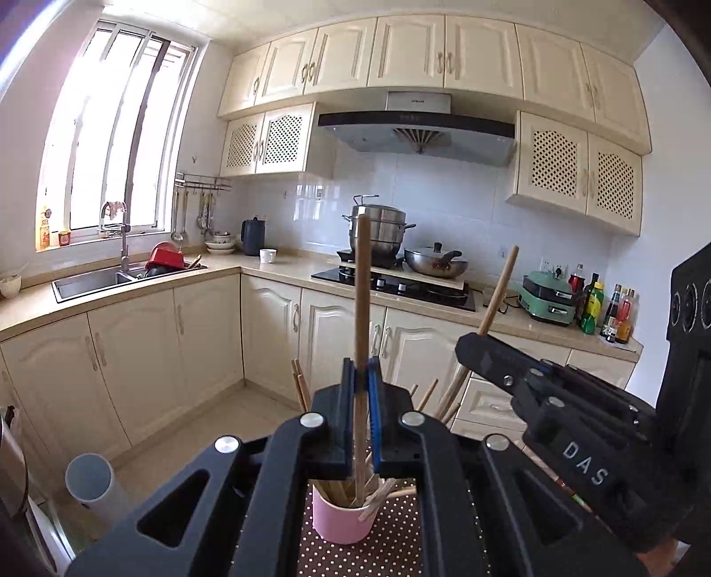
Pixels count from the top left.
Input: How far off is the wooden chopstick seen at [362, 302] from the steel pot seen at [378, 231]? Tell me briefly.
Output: Just about 1.20 m.
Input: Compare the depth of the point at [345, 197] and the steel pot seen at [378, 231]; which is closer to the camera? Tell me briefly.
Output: Should be the steel pot seen at [378, 231].
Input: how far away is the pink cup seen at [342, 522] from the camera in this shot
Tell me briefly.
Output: Its depth is about 0.24 m.
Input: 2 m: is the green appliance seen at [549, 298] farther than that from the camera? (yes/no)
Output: no
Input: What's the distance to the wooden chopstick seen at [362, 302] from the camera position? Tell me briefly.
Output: I'd estimate 0.12 m.
